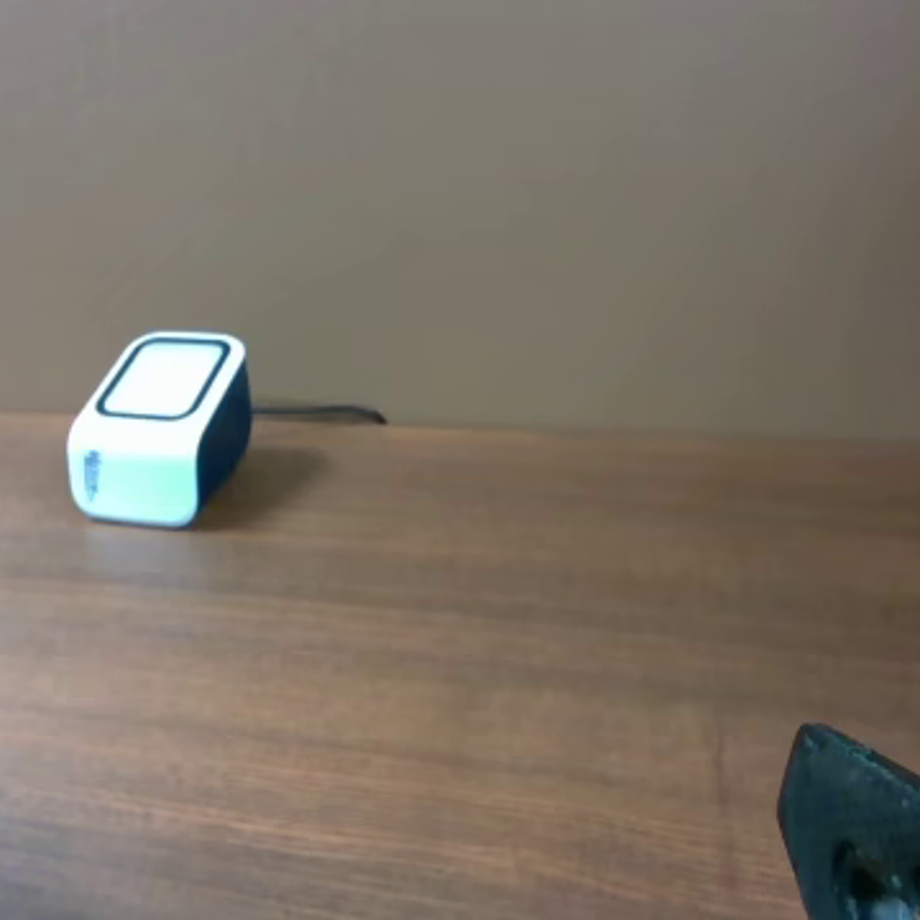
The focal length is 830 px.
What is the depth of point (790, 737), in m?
0.336
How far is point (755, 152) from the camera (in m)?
0.513
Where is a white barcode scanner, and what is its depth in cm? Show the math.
Location: (162, 425)
Opposite edges: (72, 429), (249, 429)
Size in pixels = 249 - 72 = 177 px
Physical size ≈ 11.1 cm
Distance = focal length × physical size / size in pixels = 830 × 11.1 / 177 = 52.1 cm
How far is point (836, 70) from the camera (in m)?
0.485
